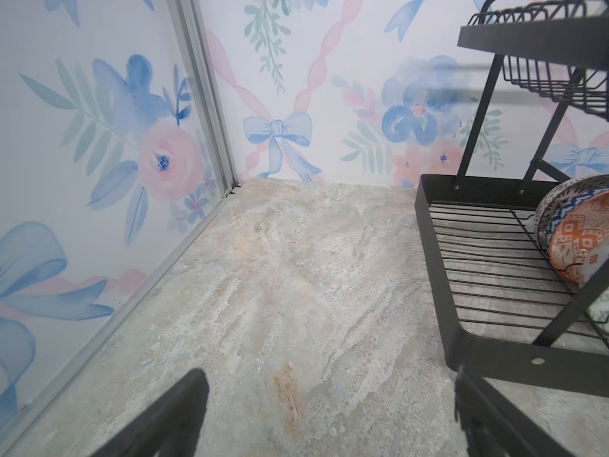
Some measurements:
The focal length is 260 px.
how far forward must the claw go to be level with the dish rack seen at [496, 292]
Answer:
Roughly 0.184 m.
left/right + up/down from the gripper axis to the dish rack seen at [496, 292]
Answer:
It's 0.199 m right and 0.113 m down.
